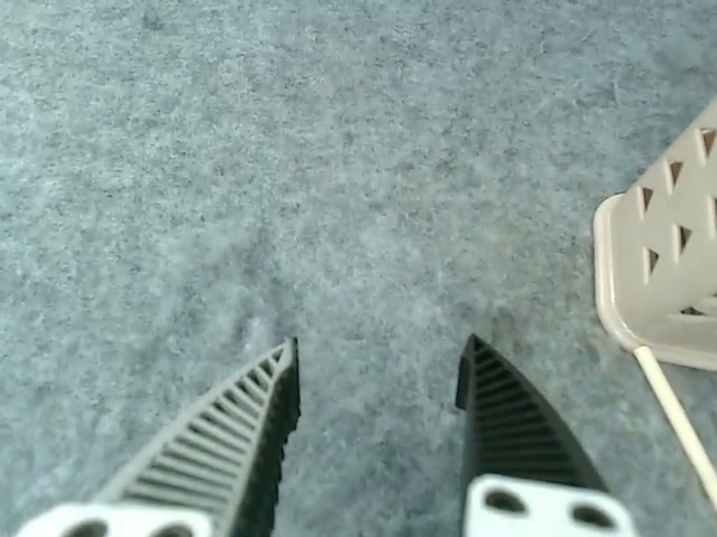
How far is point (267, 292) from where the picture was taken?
0.186 meters

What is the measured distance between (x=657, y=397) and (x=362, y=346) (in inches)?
4.13

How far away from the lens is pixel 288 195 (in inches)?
8.08

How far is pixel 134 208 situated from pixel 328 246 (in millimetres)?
77

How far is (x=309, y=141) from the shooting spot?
0.717ft

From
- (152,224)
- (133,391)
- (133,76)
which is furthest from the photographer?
(133,76)

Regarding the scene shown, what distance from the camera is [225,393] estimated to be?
4.08 inches

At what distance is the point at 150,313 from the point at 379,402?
86 millimetres

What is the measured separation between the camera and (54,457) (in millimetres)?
158

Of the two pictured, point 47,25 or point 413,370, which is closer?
point 413,370

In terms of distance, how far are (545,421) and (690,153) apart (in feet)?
0.374

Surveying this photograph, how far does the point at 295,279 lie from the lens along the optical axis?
189 mm

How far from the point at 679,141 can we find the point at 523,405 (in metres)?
0.119

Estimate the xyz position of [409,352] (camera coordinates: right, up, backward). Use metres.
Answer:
(0.019, -0.029, -0.179)

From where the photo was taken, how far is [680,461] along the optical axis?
6.67 inches

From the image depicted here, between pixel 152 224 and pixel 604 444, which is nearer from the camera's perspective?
pixel 604 444

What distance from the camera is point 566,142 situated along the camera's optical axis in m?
0.227

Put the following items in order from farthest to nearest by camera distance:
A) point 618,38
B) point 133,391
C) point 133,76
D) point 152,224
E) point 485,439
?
1. point 618,38
2. point 133,76
3. point 152,224
4. point 133,391
5. point 485,439

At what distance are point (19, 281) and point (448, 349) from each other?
0.156 meters

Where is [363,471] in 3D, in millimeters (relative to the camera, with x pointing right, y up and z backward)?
(2, -64, -161)

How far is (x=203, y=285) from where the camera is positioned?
7.30 inches

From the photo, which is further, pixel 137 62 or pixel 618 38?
pixel 618 38

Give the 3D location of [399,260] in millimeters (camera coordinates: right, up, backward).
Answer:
(16, 4, -195)
